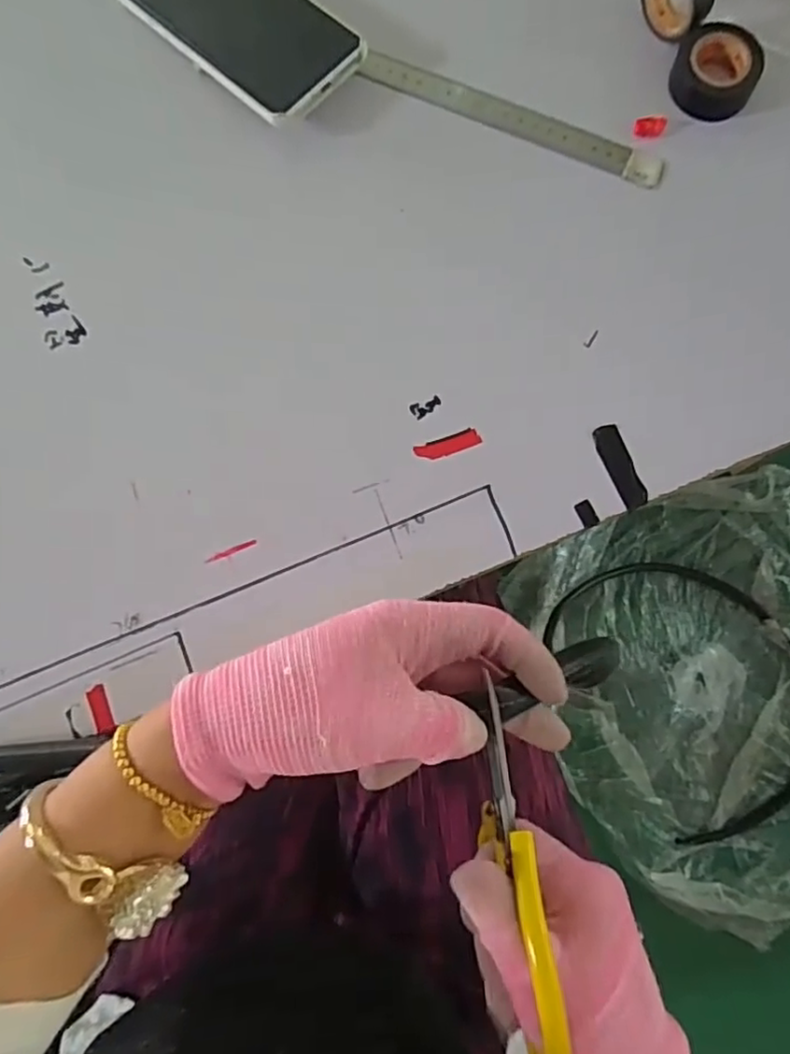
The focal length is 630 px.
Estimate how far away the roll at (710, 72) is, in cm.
38.8
